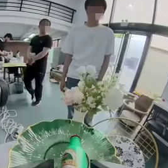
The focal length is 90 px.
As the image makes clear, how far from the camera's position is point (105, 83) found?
319 millimetres

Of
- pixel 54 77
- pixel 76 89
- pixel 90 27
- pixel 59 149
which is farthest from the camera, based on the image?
pixel 54 77

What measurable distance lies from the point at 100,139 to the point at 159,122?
198.5 centimetres

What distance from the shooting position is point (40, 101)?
2.072 meters

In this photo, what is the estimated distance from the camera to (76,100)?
32.1 centimetres

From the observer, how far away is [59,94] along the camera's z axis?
107.74 inches

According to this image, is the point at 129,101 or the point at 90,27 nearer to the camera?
the point at 90,27

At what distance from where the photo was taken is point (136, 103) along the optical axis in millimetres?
2171

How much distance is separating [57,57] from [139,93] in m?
4.250

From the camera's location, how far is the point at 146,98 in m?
2.043

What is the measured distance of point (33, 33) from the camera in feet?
16.134

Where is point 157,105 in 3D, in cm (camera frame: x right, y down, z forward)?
(111.1, 24.7, 125.2)

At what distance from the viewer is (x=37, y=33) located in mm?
5064

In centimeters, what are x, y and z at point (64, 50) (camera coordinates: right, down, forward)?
(-19.0, -35.3, 99.6)

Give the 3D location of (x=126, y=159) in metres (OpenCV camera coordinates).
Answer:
(0.315, 0.499, 0.506)

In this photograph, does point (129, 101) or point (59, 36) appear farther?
point (59, 36)

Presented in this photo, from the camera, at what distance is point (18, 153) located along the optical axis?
0.096 meters

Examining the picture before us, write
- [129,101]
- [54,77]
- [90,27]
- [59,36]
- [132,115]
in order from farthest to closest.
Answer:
[59,36], [54,77], [129,101], [132,115], [90,27]

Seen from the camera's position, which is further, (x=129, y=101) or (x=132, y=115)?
(x=129, y=101)

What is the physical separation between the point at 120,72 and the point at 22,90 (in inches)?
128.34

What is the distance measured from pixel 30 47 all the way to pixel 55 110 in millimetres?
1303

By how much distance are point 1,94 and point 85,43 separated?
3.066ft

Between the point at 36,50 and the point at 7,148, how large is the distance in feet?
5.235
